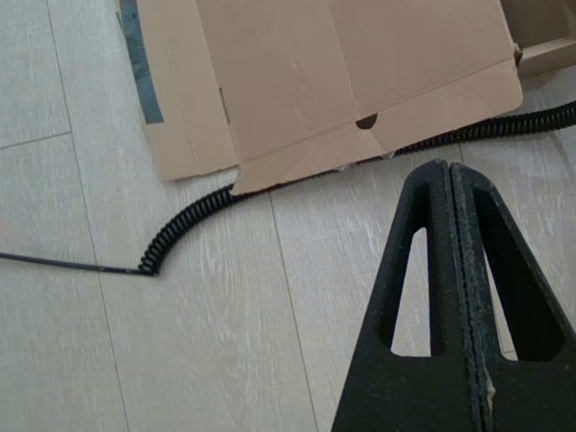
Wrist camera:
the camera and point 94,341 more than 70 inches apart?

no

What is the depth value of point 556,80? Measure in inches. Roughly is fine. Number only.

23

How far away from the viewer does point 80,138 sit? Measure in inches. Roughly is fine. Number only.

29

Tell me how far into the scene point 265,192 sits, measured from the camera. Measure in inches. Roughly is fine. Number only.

26

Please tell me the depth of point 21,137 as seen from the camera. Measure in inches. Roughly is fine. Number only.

30

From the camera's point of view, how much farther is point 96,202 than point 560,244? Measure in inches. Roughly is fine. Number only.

6

